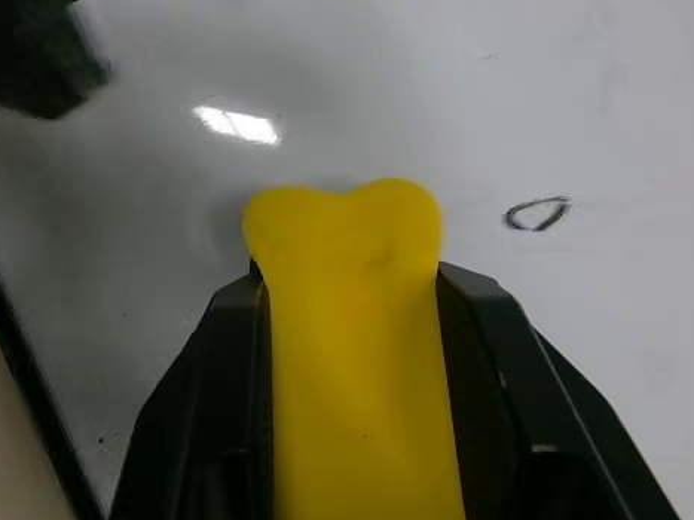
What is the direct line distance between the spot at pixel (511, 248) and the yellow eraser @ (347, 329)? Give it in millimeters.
Approximately 44 millimeters.
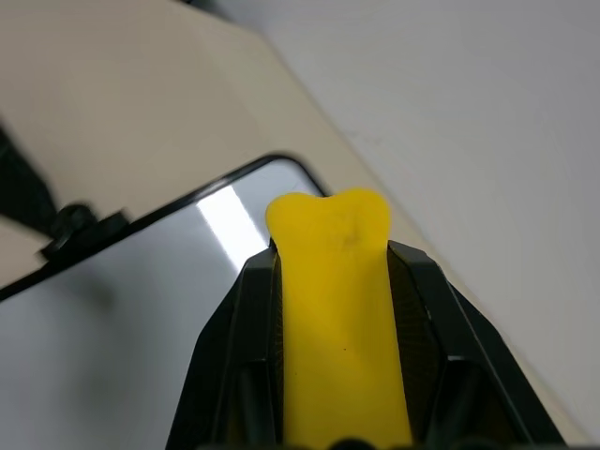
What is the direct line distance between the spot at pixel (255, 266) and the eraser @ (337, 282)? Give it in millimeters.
Approximately 21 millimeters.
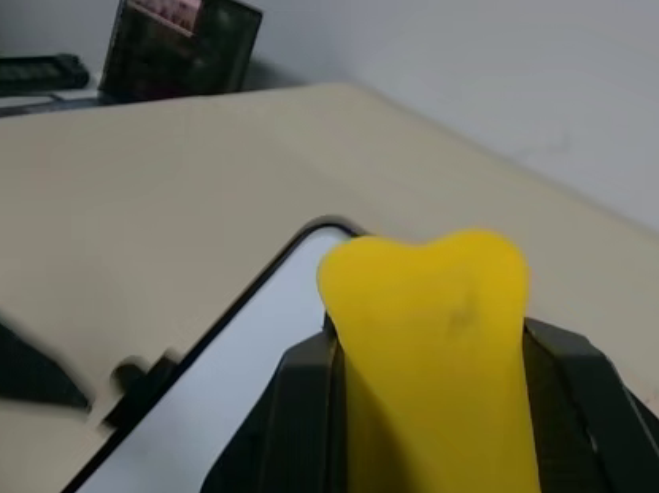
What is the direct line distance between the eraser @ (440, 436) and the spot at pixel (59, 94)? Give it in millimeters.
Approximately 952 millimeters.
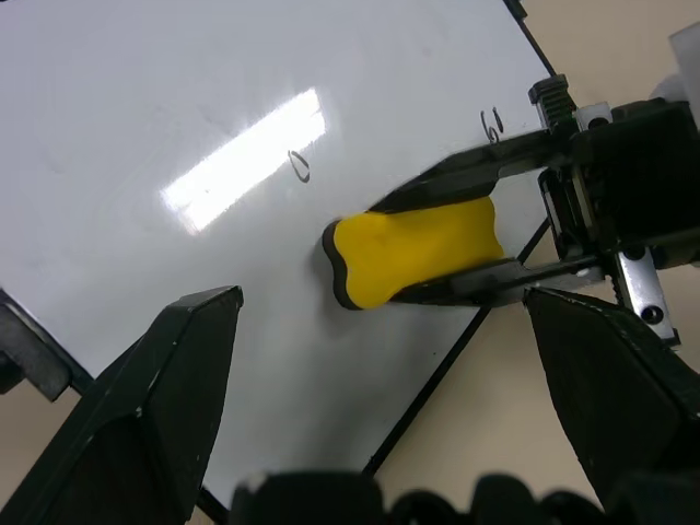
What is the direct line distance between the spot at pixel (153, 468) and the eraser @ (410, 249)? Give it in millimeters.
Approximately 108 millimeters.
